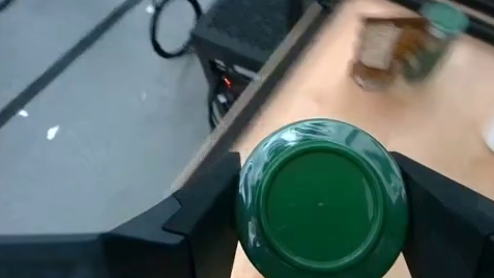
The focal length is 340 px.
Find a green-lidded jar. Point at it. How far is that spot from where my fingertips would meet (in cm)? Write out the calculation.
Where the fingertips would meet: at (312, 173), depth ≈ 11.0 cm
Green-lidded jar: at (322, 206), depth ≈ 8.2 cm
Forward = object depth − fingertip depth = 8.2 − 11.0 = -2.8 cm
Right of the fingertips ≈ 0.0 cm
Down from the fingertips ≈ 0.3 cm
Straight-line distance = √(forward² + right² + down²) = √((-2.8)² + 0.0² + 0.3²) = 2.8 cm
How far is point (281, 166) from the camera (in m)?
0.082
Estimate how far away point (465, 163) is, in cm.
41.1
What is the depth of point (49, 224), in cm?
118.2
